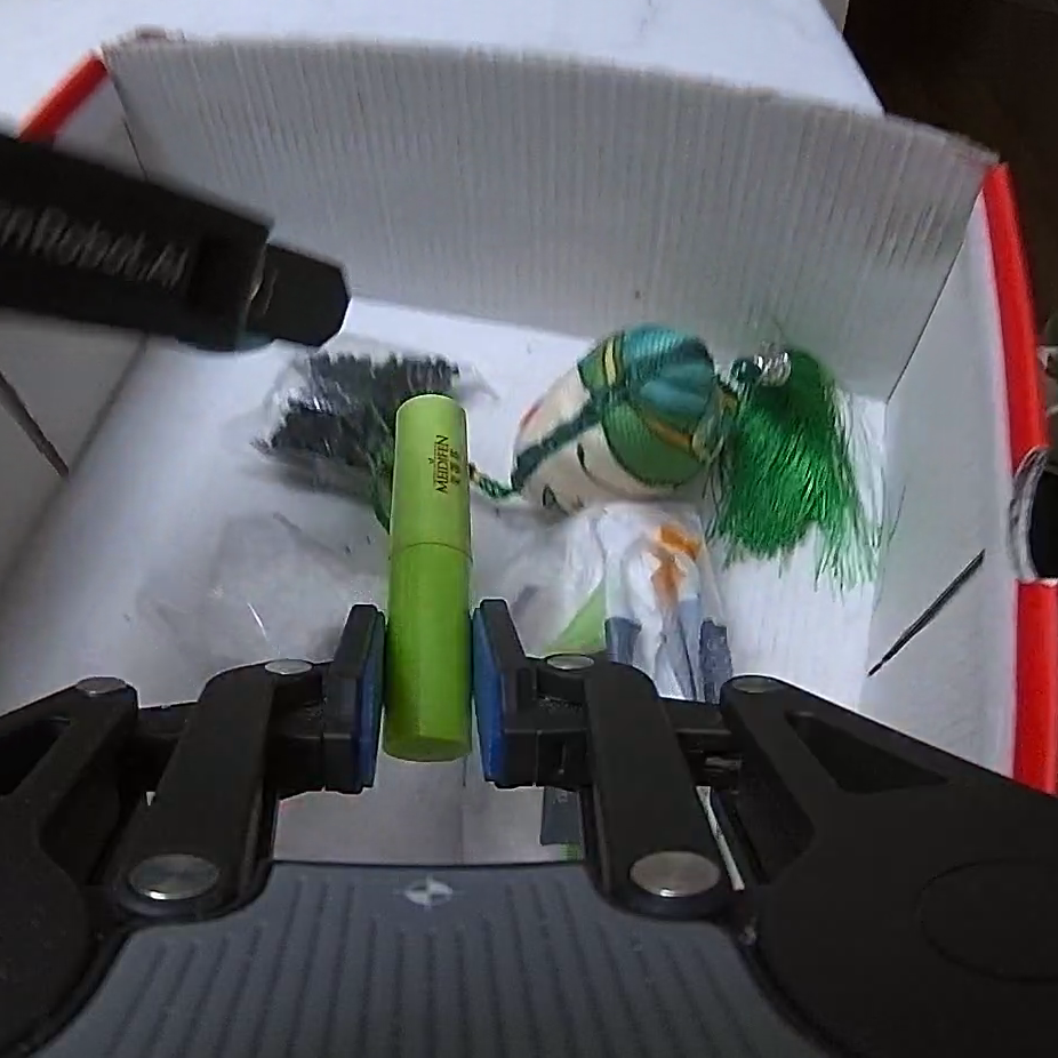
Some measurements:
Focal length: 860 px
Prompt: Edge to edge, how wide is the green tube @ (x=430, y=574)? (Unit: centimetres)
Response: 1.4 cm

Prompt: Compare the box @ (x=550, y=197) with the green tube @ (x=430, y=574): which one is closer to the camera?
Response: the green tube

